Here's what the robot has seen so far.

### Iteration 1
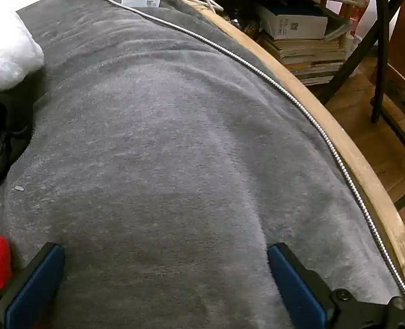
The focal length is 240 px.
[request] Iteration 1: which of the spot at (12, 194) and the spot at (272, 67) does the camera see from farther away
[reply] The spot at (272, 67)
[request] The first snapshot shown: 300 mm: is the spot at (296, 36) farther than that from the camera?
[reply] Yes

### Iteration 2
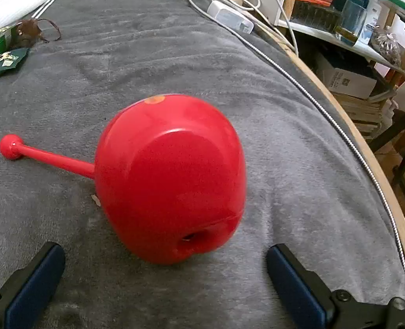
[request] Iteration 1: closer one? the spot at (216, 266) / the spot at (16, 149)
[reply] The spot at (216, 266)
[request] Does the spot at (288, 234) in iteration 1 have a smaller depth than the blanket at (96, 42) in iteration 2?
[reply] Yes
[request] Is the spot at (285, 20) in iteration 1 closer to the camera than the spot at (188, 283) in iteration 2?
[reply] No
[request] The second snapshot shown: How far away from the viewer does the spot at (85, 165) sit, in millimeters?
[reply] 92 mm
